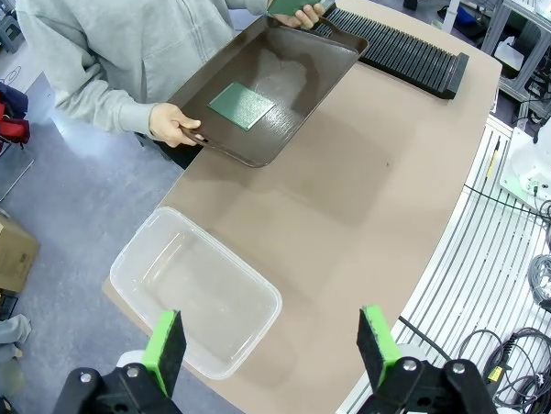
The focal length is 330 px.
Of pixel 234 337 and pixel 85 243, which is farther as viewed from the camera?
pixel 85 243

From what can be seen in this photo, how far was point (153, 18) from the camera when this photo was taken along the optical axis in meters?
0.579

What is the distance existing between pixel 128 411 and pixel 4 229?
6.595ft

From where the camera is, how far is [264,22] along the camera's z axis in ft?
2.265

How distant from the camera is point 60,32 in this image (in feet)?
1.634

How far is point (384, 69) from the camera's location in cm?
82.3

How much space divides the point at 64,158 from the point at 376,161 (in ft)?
6.901

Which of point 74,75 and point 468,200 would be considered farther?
point 468,200

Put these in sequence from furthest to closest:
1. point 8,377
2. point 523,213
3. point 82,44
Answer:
point 8,377, point 523,213, point 82,44

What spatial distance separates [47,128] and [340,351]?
259.5 cm

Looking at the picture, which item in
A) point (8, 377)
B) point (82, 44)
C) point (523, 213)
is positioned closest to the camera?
point (82, 44)

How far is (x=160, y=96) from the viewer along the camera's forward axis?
726 millimetres

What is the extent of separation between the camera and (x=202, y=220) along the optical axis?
2.431 feet

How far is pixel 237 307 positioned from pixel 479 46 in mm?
2436

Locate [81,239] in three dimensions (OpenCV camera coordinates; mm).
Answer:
(-1151, 186, 1721)

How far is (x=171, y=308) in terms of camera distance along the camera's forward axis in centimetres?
68.1

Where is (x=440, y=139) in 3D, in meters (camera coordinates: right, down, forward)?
(0.412, -0.168, 0.746)

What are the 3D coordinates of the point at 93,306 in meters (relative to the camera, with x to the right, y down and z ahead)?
(-1.001, 0.540, 1.567)

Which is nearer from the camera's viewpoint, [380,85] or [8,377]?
[380,85]

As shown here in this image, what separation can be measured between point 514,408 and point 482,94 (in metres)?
0.872

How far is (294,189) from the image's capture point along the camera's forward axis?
74.2 cm

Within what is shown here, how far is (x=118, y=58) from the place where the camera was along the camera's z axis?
60.7cm

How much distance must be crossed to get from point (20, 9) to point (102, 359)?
1.643 m
